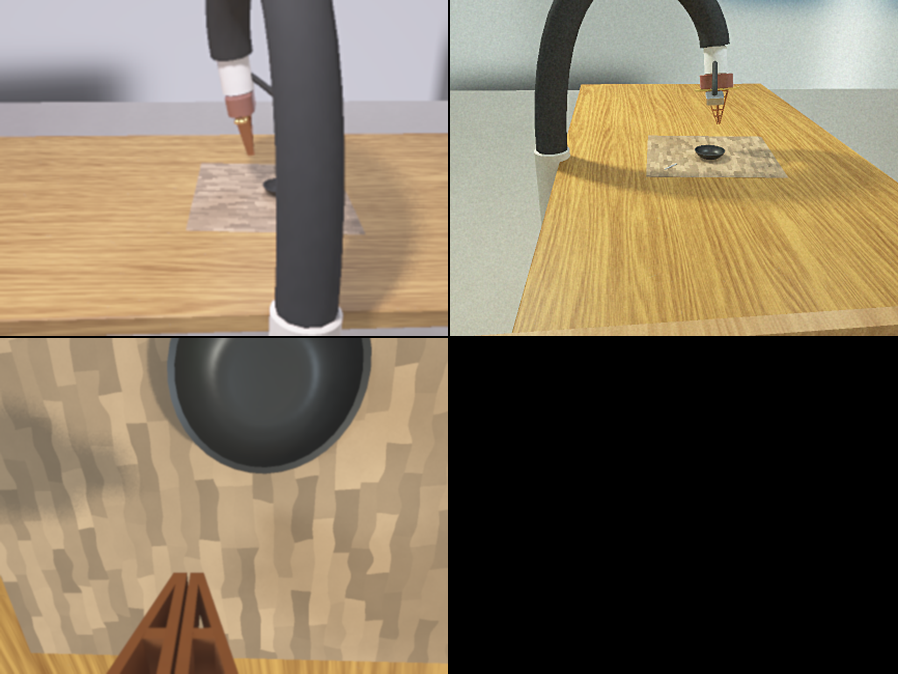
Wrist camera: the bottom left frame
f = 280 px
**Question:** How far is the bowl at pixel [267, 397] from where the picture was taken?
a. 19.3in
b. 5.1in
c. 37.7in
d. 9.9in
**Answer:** b

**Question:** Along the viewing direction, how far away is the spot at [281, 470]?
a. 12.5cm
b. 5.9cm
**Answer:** a

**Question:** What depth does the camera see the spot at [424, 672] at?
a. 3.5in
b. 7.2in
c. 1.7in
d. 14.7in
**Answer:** b

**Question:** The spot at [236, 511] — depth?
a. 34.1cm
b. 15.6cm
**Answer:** b

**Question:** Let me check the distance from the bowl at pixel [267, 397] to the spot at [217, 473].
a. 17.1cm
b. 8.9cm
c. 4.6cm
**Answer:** c

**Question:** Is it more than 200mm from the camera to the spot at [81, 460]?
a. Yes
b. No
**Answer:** b

